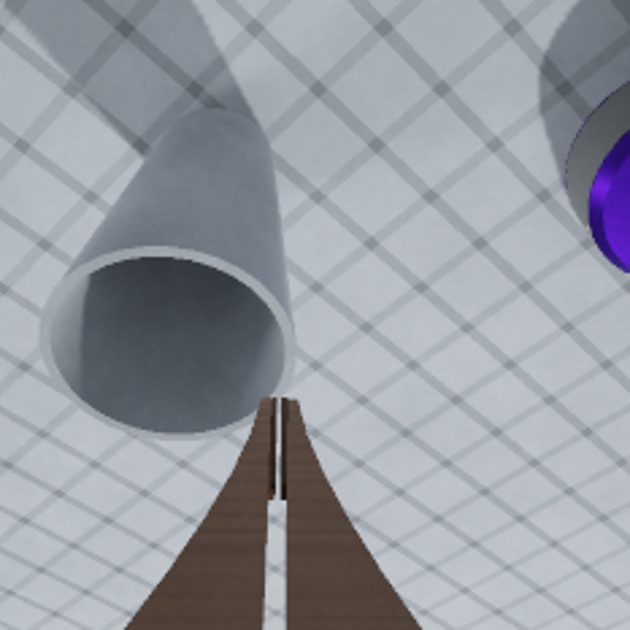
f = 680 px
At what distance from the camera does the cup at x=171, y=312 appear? 24.1 cm
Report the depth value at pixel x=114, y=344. 21.8 cm
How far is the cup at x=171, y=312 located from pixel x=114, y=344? 2.8 cm
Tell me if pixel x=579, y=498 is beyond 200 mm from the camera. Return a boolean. true
